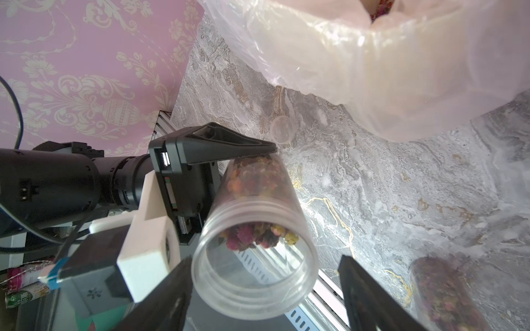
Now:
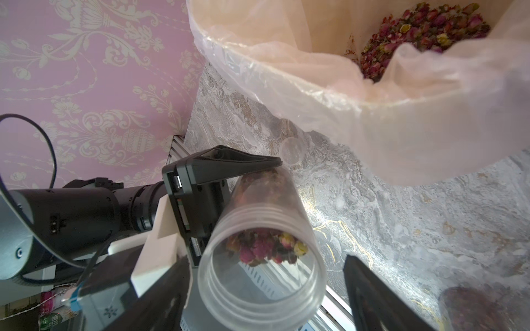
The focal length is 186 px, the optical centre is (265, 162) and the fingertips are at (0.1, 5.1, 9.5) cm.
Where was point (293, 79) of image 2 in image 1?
[298, 13]
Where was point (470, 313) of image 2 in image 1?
[436, 276]
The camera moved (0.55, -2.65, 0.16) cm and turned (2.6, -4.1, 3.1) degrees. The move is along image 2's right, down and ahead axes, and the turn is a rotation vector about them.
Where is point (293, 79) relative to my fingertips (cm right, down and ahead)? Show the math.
Same point in image 1: (298, 13)
Lens distortion: small
With the camera's turn undone = (298, 13) rotated by (-2.6, 4.1, -3.1) degrees = (303, 23)
Shift in y = 23 − 79 = -56 px
Pixels from centre = 23 − 162 = -139 px
Depth = (focal length × move down − pixels from centre × move ahead) / shift = (186 × (-2.65) − (-139) × 0.16) / (-56) = (-492.9 − (-22.24)) / (-56) = -470.66 / (-56) = 8.4 cm
Right of the camera ≈ 1.3 cm
Down from the camera ≈ -3.5 cm
From the fingertips = (right, down, depth) − fingertips = (1.3, -3.5, 8.4) − (0.1, 5.1, 9.5) = (1.2, -8.6, -1.1) cm
Between the fingers? no
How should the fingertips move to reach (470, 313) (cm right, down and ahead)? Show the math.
Same point in image 1: (436, 276)
Lens distortion: small
With the camera's turn undone = (436, 276) rotated by (-2.6, 4.1, -3.1) degrees = (475, 286)
Shift in y = 286 − 313 = -27 px
Pixels from centre = 286 − 162 = 124 px
Depth = (focal length × move down − pixels from centre × move ahead) / shift = (186 × (-2.65) − 124 × 0.16) / (-27) = (-492.9 − 19.84) / (-27) = -512.74 / (-27) = 19.0 cm
Right of the camera ≈ 21.0 cm
Down from the camera ≈ 14.5 cm
From the fingertips = (right, down, depth) − fingertips = (21.0, 14.5, 19.0) − (0.1, 5.1, 9.5) = (20.9, 9.4, 9.5) cm
Between the fingers? no
